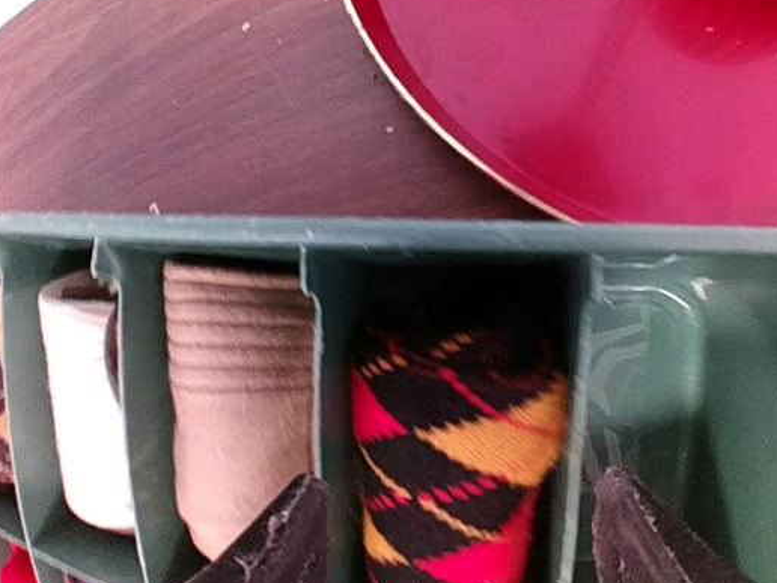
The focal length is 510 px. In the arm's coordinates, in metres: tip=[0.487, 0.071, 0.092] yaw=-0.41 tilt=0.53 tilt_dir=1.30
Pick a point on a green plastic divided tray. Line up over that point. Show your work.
Green plastic divided tray: at (716, 359)
Going straight down, the gripper lands at: (467, 475)
Gap right in the picture ≈ 0.081 m
Gap up in the picture ≈ 0.016 m
Picture right, in the arm's axes = (cos(yaw), sin(yaw)) = (cos(-0.41), sin(-0.41)) = (0.917, -0.399)
Picture up, in the arm's axes = (-sin(yaw), cos(yaw)) = (0.399, 0.917)
Move = gap right × picture right + gap up × picture up = 0.081 × (0.917, -0.399) + 0.016 × (0.399, 0.917) = (0.081, -0.018) m
New position = tip + move = (0.487, 0.071) + (0.081, -0.018) = (0.568, 0.053) m
Length of the move = √(0.081² + (-0.018)²) = 0.083 m
Lined up already (within 0.02 m)? 0.083 ≥ 0.02, so no
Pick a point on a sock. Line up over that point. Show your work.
Sock: at (238, 324)
Going straight down, the gripper lands at: (467, 475)
Gap right in the picture ≈ -0.061 m
Gap up in the picture ≈ 0.033 m
Picture right, in the arm's axes = (cos(yaw), sin(yaw)) = (cos(-0.41), sin(-0.41)) = (0.917, -0.399)
Picture up, in the arm's axes = (-sin(yaw), cos(yaw)) = (0.399, 0.917)
Move = gap right × picture right + gap up × picture up = -0.061 × (0.917, -0.399) + 0.033 × (0.399, 0.917) = (-0.043, 0.055) m
New position = tip + move = (0.487, 0.071) + (-0.043, 0.055) = (0.444, 0.126) m
Length of the move = √((-0.043)² + 0.055²) = 0.070 m
Lined up already (within 0.02 m)? 0.070 ≥ 0.02, so no
